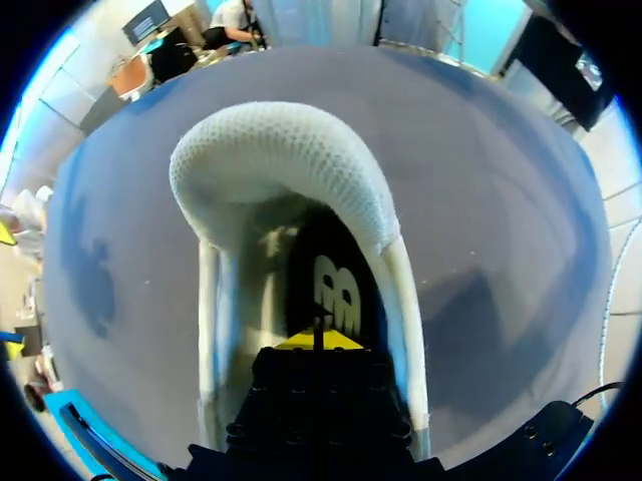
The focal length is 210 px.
**What depth does the camera see the surface at column 462, row 201 at?**
About 145 millimetres from the camera.

**What depth does the camera see the surface at column 401, row 137 at?**
About 157 millimetres from the camera.

**What depth does the camera see the surface at column 217, row 102 at?**
About 178 millimetres from the camera.

**What depth does the camera see the surface at column 439, row 186 at?**
About 149 millimetres from the camera.

**What depth does the camera see the surface at column 188, row 255 at?**
About 152 millimetres from the camera.

**What depth does the camera see the surface at column 397, row 169 at?**
About 153 millimetres from the camera.

**Estimate the real-world distance between the surface at column 397, row 169 and the surface at column 188, row 255.**
That's roughly 184 millimetres.

**What is the distance between the camera and the surface at column 380, row 120?**
Roughly 161 millimetres.

